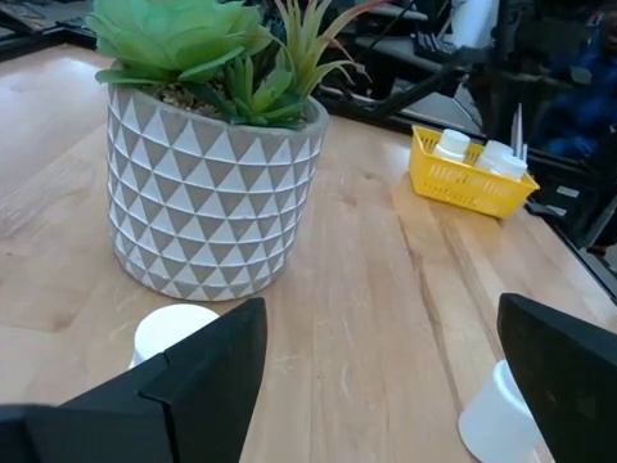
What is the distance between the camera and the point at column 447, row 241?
The point at column 447, row 241 has a depth from the camera of 42.6 cm.
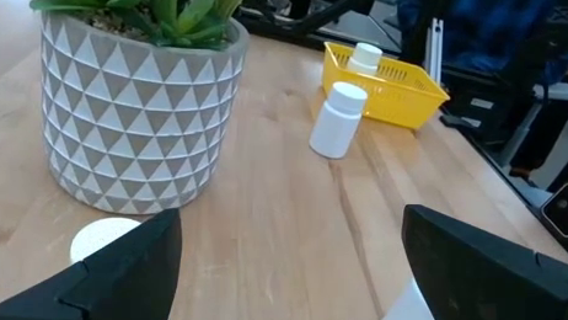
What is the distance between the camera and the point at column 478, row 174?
The point at column 478, row 174 has a depth from the camera of 48.3 cm.
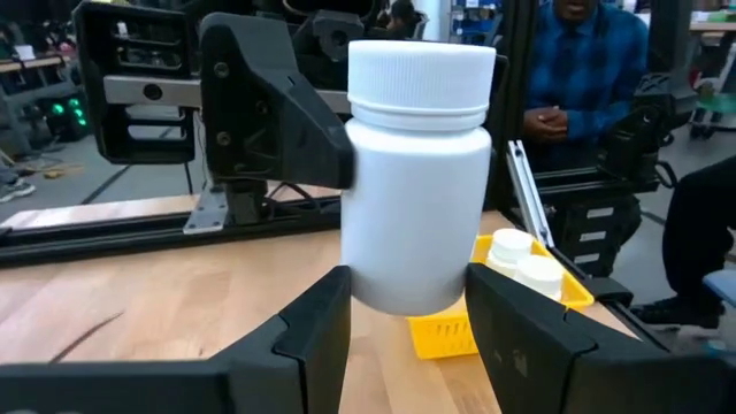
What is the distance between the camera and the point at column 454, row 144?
The point at column 454, row 144 has a depth from the camera of 8.8 cm.
